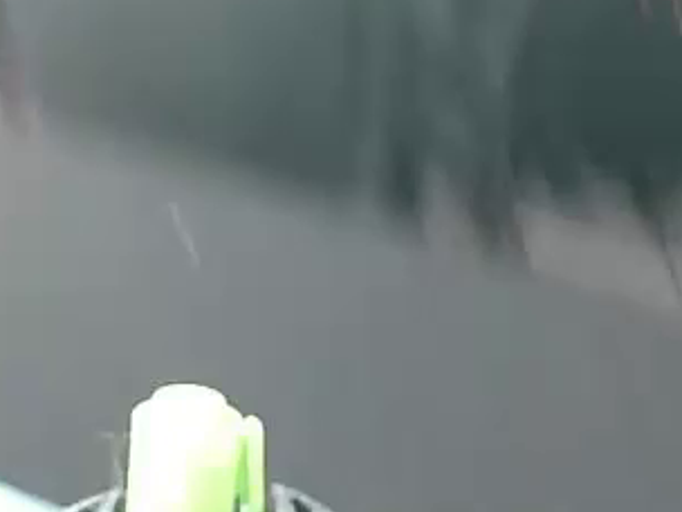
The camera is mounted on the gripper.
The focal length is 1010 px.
i need the depth for the surface at (93, 93) Answer: 838mm
How far into the scene is the surface at (640, 160), counting from the camera? Answer: 1532mm
Range to the surface at (678, 149)? Answer: 1527mm
Does the surface at (642, 156) fall at a range of less than 1000mm from the camera? Answer: nope
I need the actual distance from the surface at (93, 93) to the surface at (108, 486), not the on-screen one. Answer: 500mm
What depth would a depth sensor at the camera report for the surface at (108, 486)? Answer: 407mm
